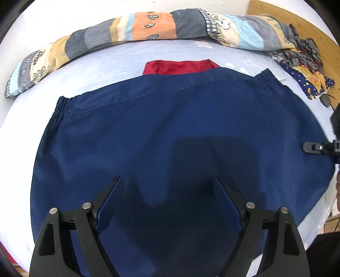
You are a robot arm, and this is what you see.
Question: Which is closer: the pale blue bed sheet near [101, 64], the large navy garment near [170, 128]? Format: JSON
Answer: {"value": "large navy garment"}

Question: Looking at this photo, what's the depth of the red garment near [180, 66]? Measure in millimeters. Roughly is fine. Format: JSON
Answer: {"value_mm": 249}

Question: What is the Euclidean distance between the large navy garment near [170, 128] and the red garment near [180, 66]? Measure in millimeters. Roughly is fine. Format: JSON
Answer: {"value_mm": 169}

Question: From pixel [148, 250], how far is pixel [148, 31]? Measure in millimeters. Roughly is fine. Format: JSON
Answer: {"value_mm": 609}

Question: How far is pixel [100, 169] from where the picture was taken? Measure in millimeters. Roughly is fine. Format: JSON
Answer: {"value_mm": 148}

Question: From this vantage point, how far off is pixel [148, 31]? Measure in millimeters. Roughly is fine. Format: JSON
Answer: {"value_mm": 370}

